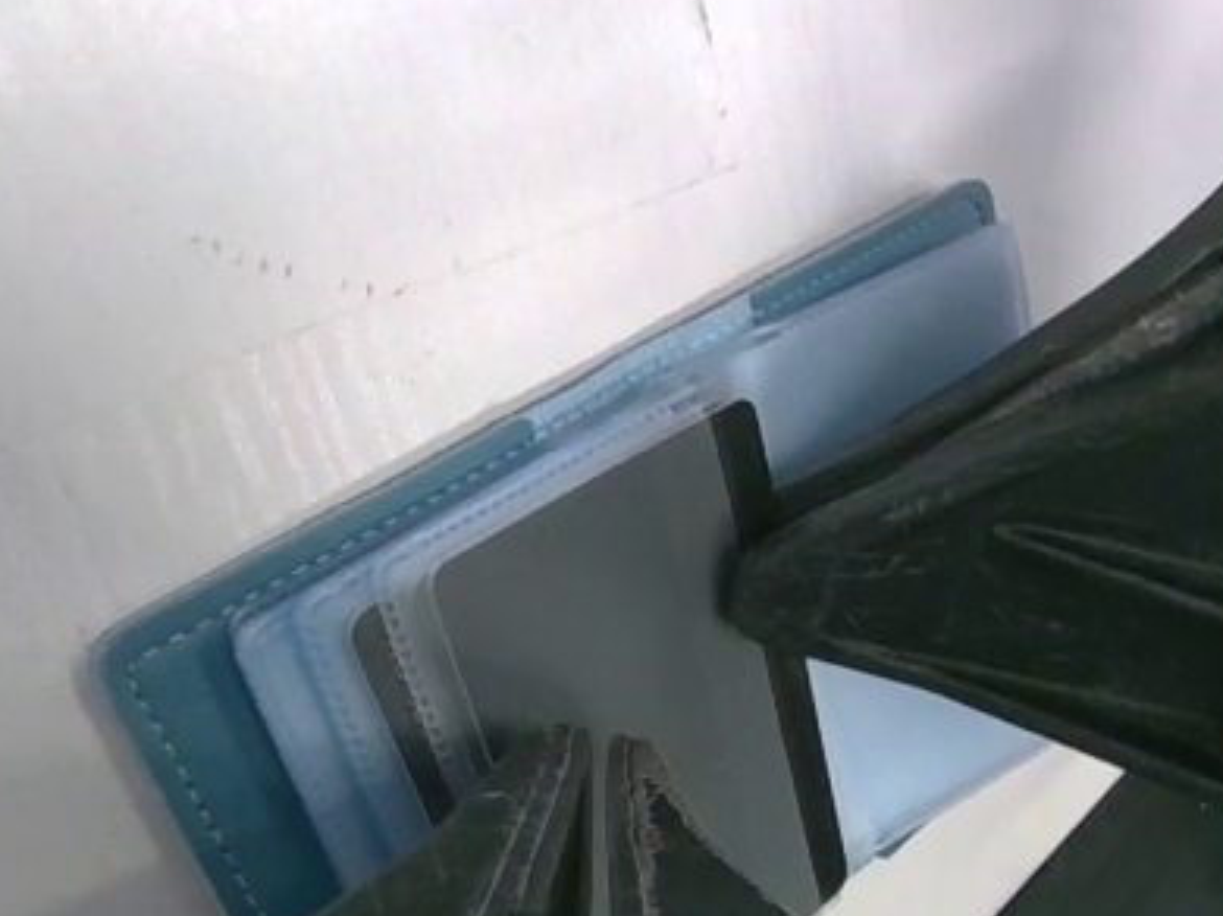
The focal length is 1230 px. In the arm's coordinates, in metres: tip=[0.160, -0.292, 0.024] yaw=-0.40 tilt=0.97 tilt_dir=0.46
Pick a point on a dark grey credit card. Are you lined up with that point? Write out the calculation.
Dark grey credit card: at (619, 603)
Spot straight below the gripper: (510, 717)
Gap right in the image ≈ 0.012 m
Gap up in the image ≈ 0.015 m
Image right, in the arm's axes = (cos(yaw), sin(yaw)) = (cos(-0.40), sin(-0.40)) = (0.921, -0.389)
Image up, in the arm's axes = (-sin(yaw), cos(yaw)) = (0.389, 0.921)
Move = gap right × image right + gap up × image up = 0.012 × (0.921, -0.389) + 0.015 × (0.389, 0.921) = (0.017, 0.009) m
Goal = tip + move = (0.160, -0.292) + (0.017, 0.009) = (0.177, -0.283) m
Distance to move = √(0.017² + 0.009²) = 0.019 m
Lined up (within 0.02 m)? 0.019 < 0.02, so yes
